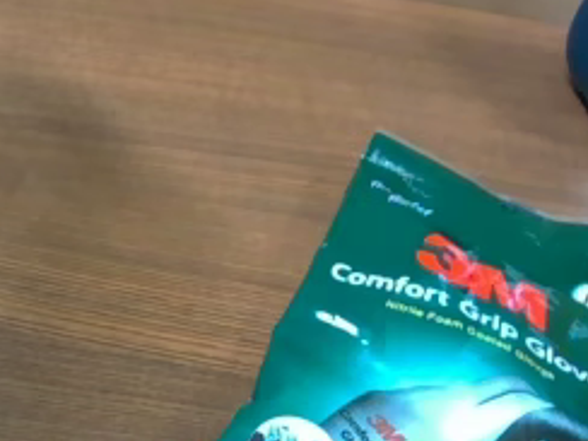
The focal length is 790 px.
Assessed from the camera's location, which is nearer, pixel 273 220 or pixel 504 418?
pixel 504 418

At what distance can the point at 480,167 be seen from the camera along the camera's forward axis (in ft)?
1.495

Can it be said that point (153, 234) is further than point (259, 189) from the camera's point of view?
No

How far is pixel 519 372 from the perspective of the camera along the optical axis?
0.304 m

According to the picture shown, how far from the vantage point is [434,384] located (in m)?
0.290

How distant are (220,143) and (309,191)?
55mm

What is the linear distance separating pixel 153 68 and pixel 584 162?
249mm

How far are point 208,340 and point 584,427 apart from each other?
0.136 metres

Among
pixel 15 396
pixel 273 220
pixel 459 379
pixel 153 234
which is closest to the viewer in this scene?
pixel 15 396

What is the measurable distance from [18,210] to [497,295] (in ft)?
0.682

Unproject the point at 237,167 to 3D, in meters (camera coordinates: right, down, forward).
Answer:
(-0.030, -0.027, 0.406)

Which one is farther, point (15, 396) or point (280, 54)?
point (280, 54)

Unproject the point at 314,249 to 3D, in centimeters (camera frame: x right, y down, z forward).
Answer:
(0.8, 1.3, 37.0)

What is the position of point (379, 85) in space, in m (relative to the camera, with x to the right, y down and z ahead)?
(0.049, -0.081, 0.502)

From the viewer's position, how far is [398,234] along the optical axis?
35.5cm

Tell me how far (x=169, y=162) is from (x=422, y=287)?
0.463 ft

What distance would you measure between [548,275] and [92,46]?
281mm

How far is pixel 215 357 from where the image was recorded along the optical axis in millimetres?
306

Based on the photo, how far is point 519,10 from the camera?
24.70 inches

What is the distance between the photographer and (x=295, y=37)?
1.743 ft

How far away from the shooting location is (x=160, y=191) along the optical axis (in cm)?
37.6

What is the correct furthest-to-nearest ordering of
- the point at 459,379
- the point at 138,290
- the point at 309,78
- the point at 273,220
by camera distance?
the point at 309,78
the point at 273,220
the point at 138,290
the point at 459,379

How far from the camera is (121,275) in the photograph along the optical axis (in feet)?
1.071
